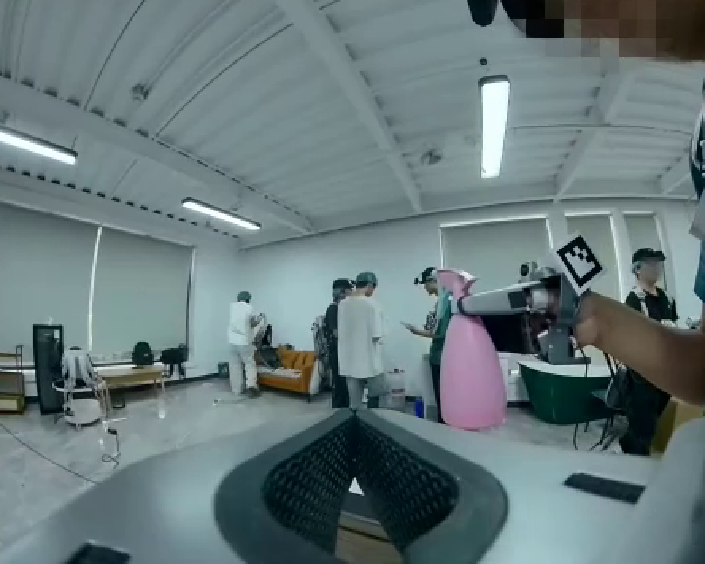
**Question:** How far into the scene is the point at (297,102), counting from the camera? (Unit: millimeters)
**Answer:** It's roughly 1737 millimeters from the lens.

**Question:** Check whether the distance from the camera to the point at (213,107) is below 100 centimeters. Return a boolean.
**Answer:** False

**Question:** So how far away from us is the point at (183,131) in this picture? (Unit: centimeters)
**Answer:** 186.1 centimeters or so.

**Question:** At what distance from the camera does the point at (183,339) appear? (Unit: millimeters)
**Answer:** I'd say 4224 millimeters.

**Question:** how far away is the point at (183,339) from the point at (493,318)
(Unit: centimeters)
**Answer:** Roughly 544.4 centimeters in a straight line.

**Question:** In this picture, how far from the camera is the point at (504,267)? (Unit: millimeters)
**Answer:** About 3180 millimeters.

